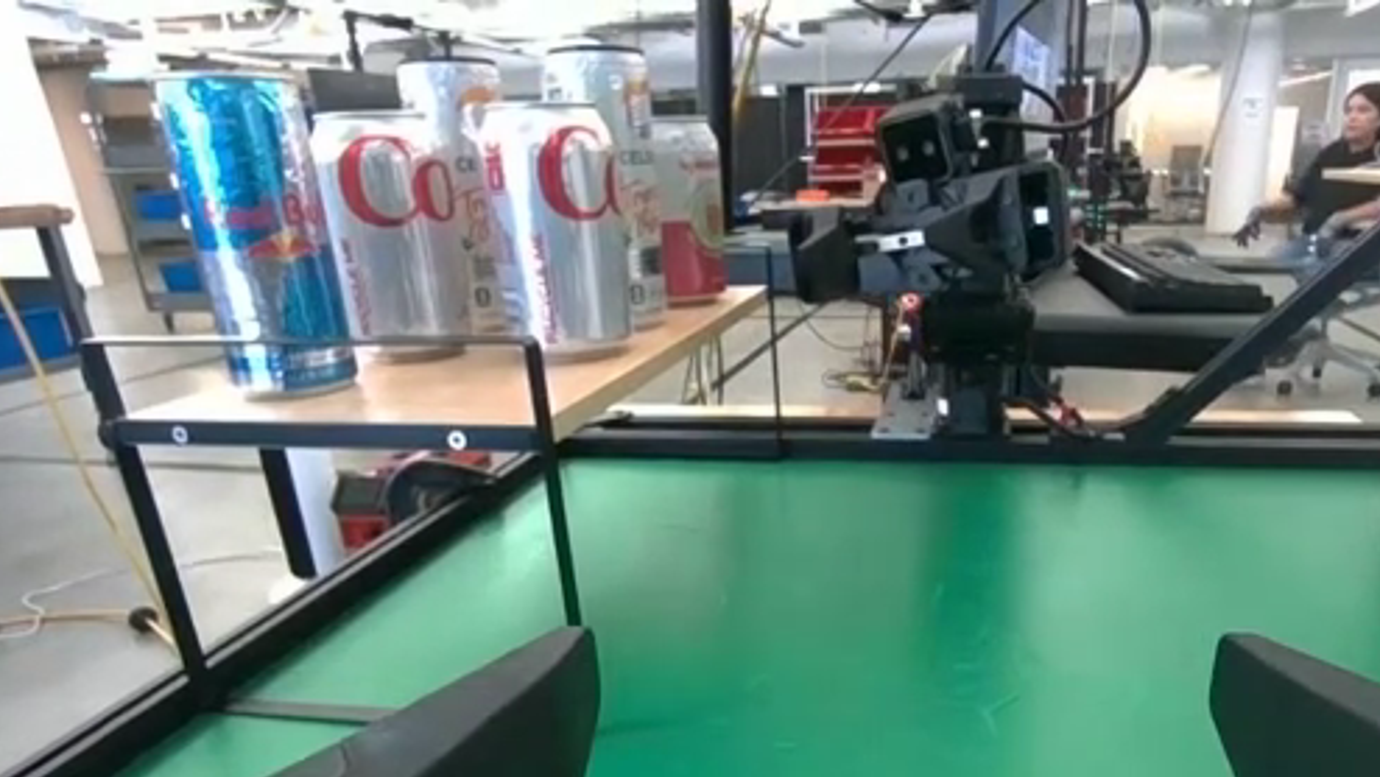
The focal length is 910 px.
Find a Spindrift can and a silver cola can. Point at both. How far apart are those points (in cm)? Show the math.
Spindrift can: pixel (685, 143), depth ≈ 57.8 cm
Silver cola can: pixel (548, 143), depth ≈ 42.2 cm
Difference in the image plane ≈ 7.5 cm
Depth difference = 57.8 - 42.2 = 15.6 cm
Straight-line distance = √(difference in the image plane² + depth difference²) = √(7.5² + 15.6²) = 17.3 cm
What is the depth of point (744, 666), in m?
0.457
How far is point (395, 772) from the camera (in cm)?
6.8
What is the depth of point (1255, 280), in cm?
104.9
